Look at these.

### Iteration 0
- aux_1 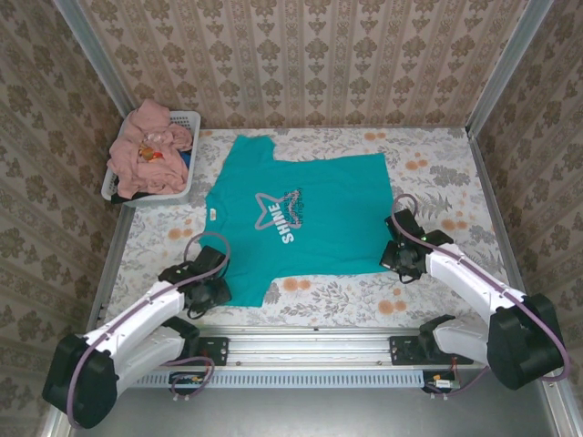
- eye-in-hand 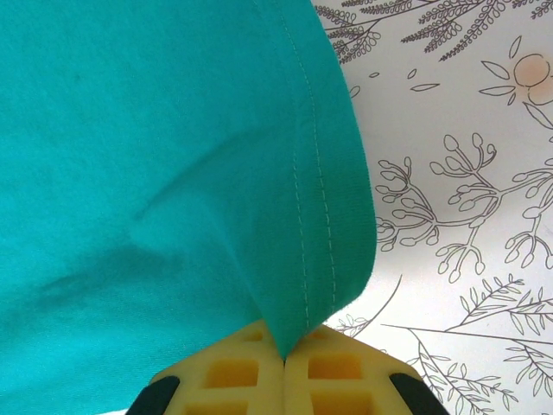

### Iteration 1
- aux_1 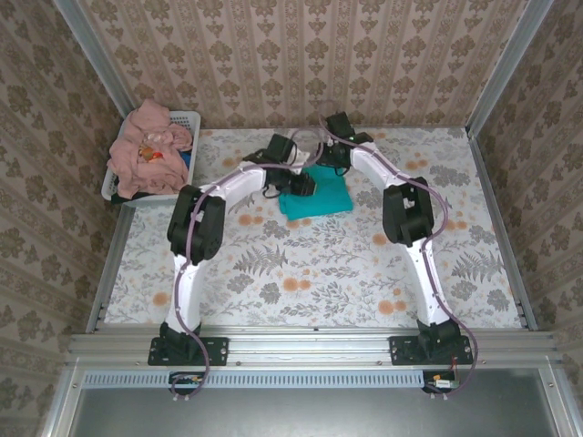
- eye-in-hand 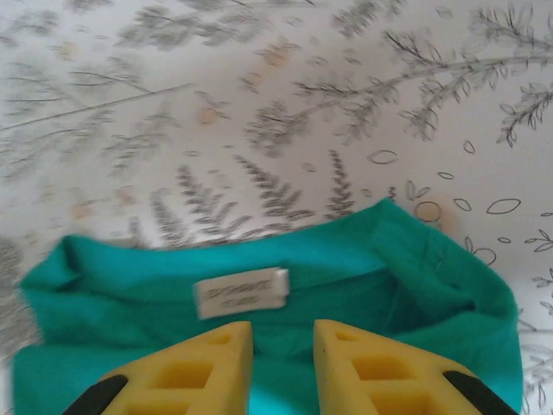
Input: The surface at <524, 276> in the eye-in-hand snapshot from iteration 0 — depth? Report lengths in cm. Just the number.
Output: 12.1
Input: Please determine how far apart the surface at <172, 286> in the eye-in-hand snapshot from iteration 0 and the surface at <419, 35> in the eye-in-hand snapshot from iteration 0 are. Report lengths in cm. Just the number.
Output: 12.7
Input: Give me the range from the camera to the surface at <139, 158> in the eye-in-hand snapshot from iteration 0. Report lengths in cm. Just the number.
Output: 12.9
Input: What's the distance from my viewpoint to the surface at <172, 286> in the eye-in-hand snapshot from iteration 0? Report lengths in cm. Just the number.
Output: 13.3
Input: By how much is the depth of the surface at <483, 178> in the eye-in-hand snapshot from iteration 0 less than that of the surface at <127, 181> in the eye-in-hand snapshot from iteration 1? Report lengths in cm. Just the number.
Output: 5.4
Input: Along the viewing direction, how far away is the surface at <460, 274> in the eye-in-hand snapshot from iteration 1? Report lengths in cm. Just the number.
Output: 11.0
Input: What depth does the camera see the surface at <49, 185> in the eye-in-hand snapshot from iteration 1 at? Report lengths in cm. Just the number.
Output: 18.9
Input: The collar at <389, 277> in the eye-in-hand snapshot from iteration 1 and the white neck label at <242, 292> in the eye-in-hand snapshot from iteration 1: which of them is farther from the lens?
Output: white neck label
